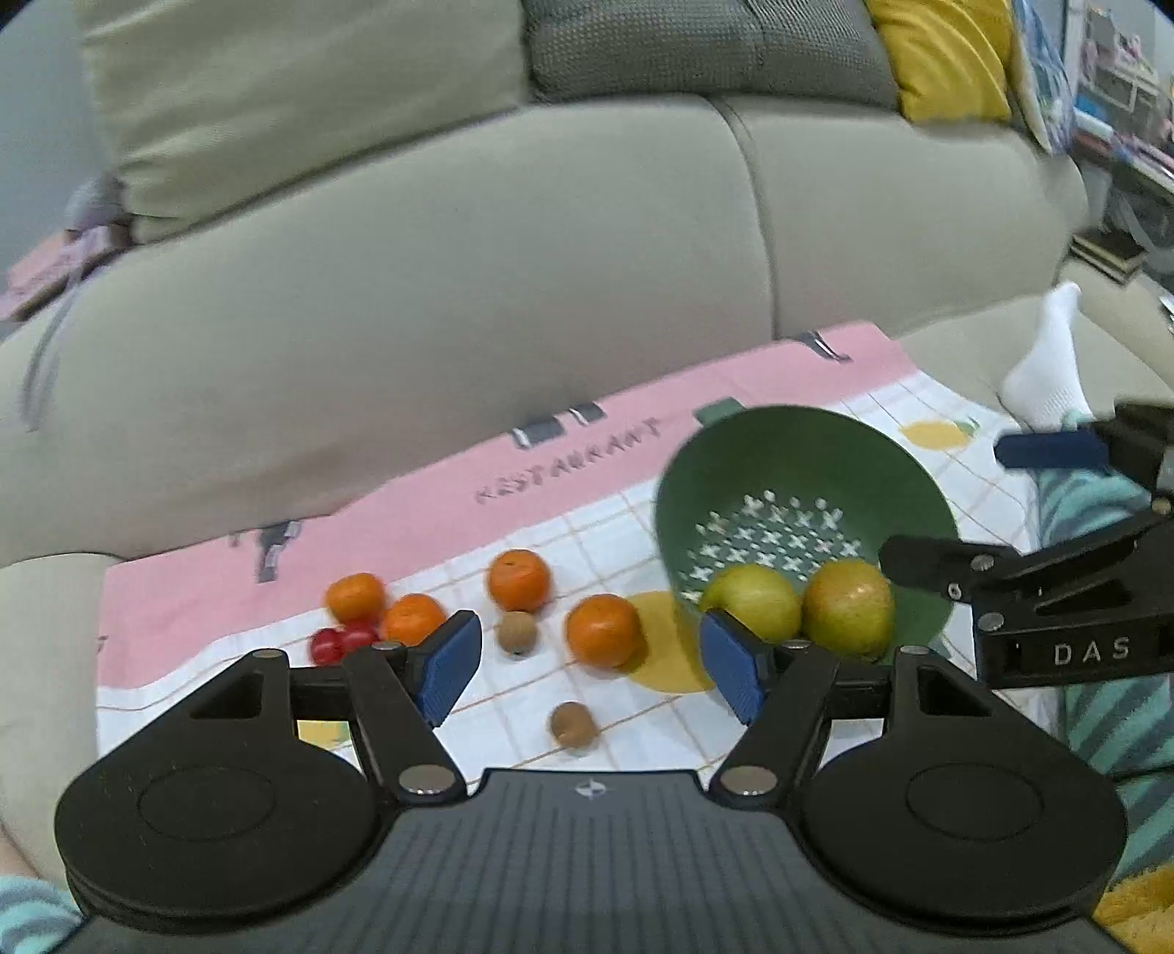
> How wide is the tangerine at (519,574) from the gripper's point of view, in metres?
0.04 m.
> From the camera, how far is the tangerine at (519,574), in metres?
0.35 m.
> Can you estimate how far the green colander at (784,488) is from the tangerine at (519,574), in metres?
0.21 m.
